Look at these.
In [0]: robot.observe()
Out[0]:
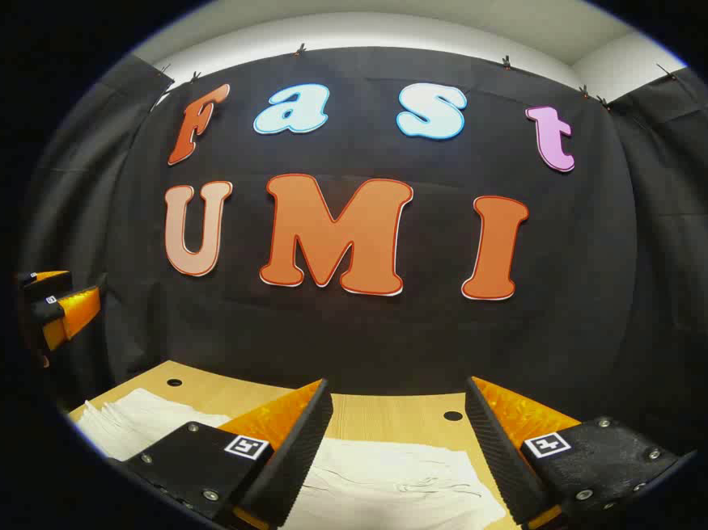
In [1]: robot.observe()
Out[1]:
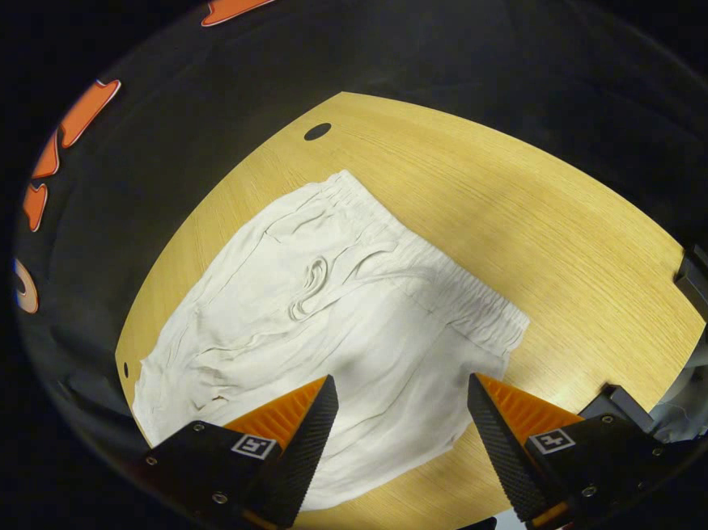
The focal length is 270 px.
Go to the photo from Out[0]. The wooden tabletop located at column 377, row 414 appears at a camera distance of 584 millimetres.
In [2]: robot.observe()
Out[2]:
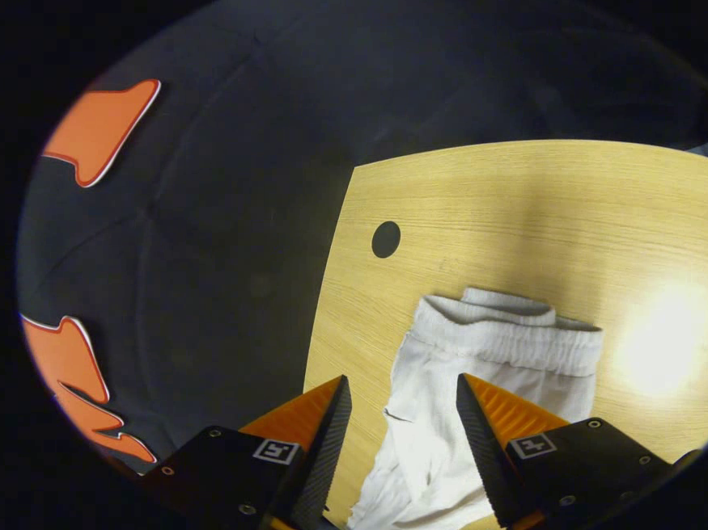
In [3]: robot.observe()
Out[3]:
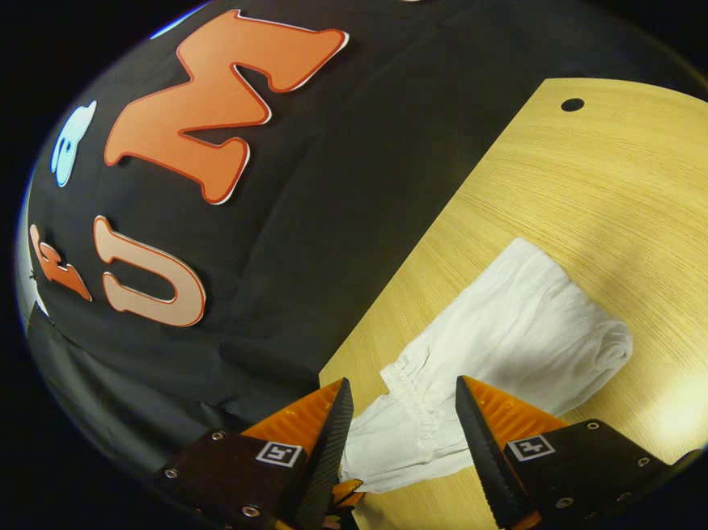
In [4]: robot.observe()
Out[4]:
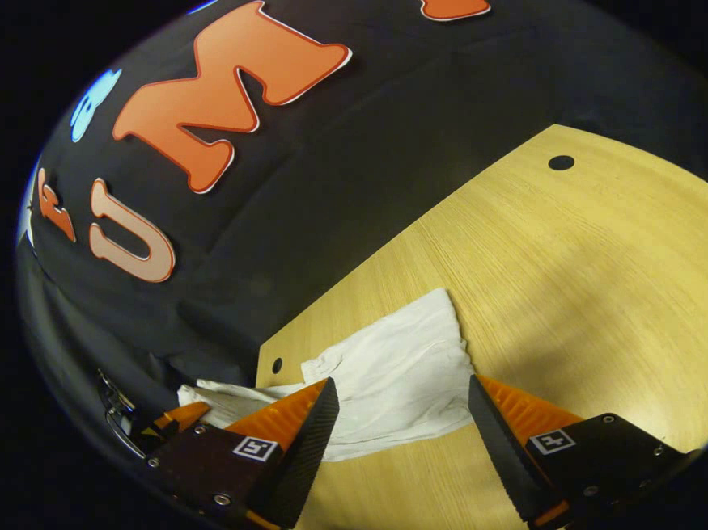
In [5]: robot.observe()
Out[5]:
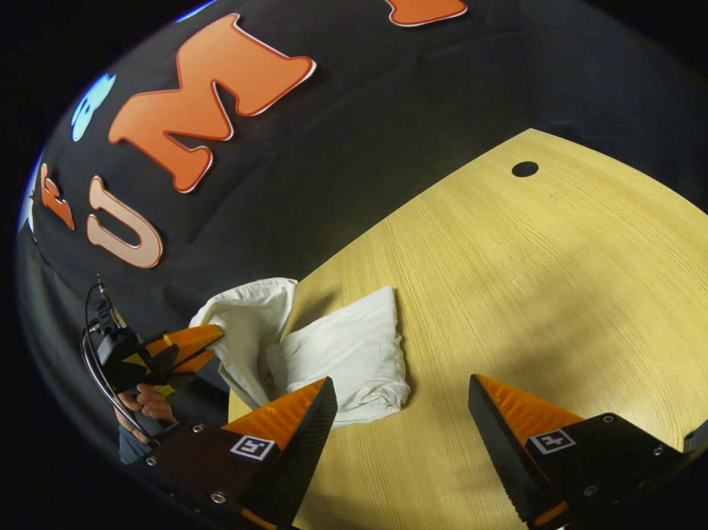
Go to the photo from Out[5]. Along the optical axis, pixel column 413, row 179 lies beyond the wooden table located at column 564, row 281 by 294 millimetres.
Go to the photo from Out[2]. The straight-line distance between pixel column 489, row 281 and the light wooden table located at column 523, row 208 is 93 millimetres.
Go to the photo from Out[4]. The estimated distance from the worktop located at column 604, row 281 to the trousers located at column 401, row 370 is 295 millimetres.
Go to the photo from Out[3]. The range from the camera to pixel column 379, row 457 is 333 millimetres.
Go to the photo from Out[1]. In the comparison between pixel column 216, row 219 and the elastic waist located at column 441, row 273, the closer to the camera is the elastic waist located at column 441, row 273.
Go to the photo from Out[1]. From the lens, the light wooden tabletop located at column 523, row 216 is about 201 millimetres away.
